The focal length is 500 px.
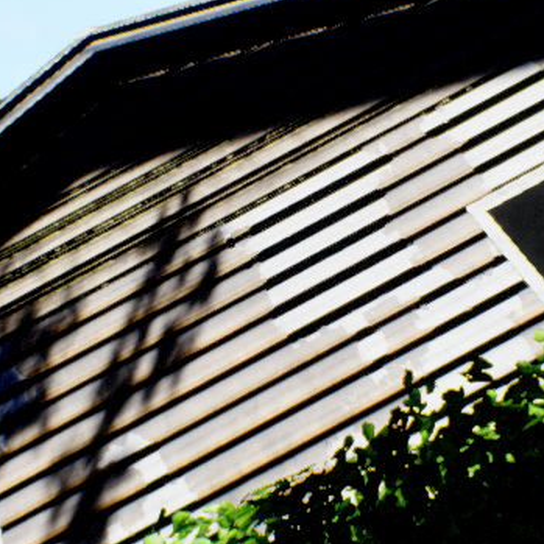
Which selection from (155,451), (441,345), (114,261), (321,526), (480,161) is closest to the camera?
(321,526)

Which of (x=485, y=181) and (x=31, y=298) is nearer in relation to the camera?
(x=485, y=181)

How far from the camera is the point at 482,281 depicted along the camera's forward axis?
3.41m

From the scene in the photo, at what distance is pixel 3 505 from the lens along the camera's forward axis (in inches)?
144

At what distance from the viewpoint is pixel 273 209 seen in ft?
13.3

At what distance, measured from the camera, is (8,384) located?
404 centimetres

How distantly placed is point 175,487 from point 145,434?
16.8 inches

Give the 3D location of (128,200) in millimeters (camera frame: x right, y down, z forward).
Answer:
(-1284, -649, 4493)

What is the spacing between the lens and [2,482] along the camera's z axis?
146 inches

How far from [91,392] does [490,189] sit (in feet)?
11.0

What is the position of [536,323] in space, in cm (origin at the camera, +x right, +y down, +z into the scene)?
(172, 33, 321)

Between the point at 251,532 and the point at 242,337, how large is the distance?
84.0 inches

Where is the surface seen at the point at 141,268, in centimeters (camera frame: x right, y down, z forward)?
(-108, -3, 416)

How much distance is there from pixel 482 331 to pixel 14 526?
3454mm

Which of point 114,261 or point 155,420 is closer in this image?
point 155,420

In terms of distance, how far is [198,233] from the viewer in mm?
4160

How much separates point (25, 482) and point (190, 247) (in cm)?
207

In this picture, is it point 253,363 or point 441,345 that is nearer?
point 441,345

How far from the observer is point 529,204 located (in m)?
5.95

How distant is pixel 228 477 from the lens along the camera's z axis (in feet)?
10.9

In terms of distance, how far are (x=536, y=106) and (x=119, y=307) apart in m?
3.69

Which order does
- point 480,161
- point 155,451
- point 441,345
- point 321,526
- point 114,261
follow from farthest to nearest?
point 114,261 → point 480,161 → point 155,451 → point 441,345 → point 321,526

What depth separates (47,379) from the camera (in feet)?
13.0
